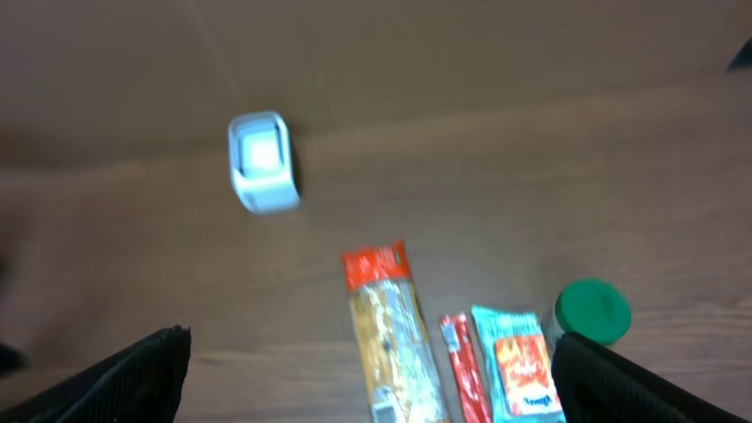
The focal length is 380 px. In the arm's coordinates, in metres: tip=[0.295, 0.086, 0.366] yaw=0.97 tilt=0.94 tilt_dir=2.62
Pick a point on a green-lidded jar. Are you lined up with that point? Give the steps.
Green-lidded jar: pixel (591, 311)
Spot straight below the gripper: (413, 404)
Error right in the image ≈ 0.184 m
Error up in the image ≈ 0.081 m
Image right, in the arm's axes = (cos(yaw), sin(yaw)) = (cos(0.97), sin(0.97)) = (0.565, 0.825)
Image up, in the arm's axes = (-sin(yaw), cos(yaw)) = (-0.825, 0.565)
Move = error right × image right + error up × image up = 0.184 × (0.565, 0.825) + 0.081 × (-0.825, 0.565) = (0.037, 0.198) m
New position = tip + move = (0.295, 0.086) + (0.037, 0.198) = (0.332, 0.284) m
Length of the move = √(0.037² + 0.198²) = 0.201 m
Lined up (within 0.02 m)? 0.201 ≥ 0.02, so no
